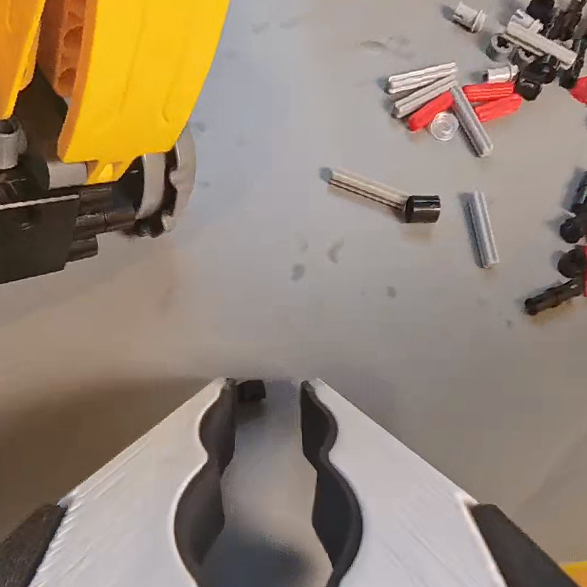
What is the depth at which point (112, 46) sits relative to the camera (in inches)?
4.33

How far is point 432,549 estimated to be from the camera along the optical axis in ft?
0.26

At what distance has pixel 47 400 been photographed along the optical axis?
150mm

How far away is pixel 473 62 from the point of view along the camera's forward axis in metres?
0.22

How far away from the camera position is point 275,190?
0.19 m

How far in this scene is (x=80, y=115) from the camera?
0.11 meters

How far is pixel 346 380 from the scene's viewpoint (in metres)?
0.16
